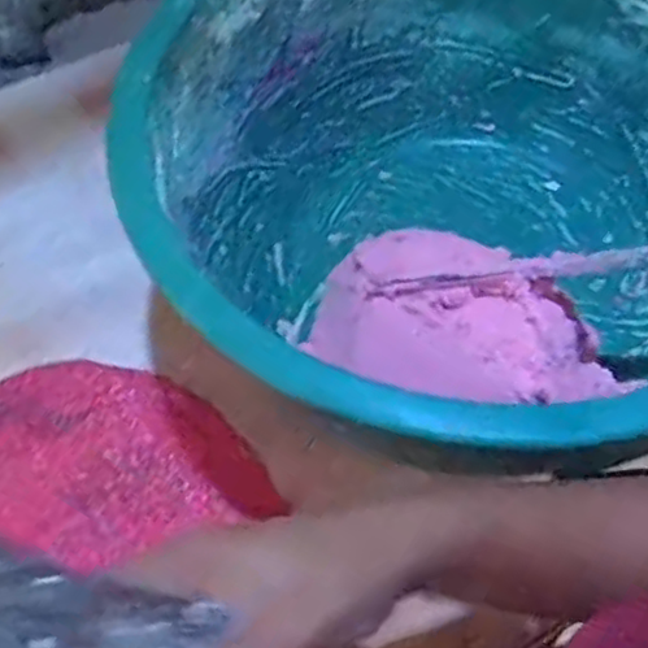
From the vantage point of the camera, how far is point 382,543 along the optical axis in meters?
0.327

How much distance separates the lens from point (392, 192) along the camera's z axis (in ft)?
2.329

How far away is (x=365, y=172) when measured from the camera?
0.718 metres

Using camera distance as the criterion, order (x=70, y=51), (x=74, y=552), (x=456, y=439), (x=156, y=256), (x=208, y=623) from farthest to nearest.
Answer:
(x=70, y=51)
(x=74, y=552)
(x=156, y=256)
(x=456, y=439)
(x=208, y=623)

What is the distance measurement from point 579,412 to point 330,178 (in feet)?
1.257

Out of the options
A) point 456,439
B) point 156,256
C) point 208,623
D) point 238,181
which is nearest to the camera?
point 208,623

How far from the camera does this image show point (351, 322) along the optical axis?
1.845 feet

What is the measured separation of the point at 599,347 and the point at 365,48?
31.1cm

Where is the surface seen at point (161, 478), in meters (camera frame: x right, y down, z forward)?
(-0.109, 0.105, 0.583)

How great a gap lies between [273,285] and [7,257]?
0.742ft

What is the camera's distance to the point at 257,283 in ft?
2.105

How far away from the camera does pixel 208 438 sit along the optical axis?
0.600m

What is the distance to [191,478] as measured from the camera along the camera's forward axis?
580 mm

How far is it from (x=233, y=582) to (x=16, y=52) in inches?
31.34

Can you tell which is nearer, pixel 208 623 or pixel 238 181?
pixel 208 623

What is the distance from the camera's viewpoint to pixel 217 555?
0.316m

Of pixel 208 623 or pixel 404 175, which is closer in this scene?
pixel 208 623

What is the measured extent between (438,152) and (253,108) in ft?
0.539

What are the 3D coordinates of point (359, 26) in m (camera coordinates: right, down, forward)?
(0.029, -0.241, 0.693)

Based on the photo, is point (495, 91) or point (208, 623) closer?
point (208, 623)

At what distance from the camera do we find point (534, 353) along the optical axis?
19.51 inches

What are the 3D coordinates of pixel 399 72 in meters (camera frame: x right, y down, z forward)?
(0.065, -0.214, 0.724)

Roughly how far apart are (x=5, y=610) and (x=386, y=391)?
19.2cm
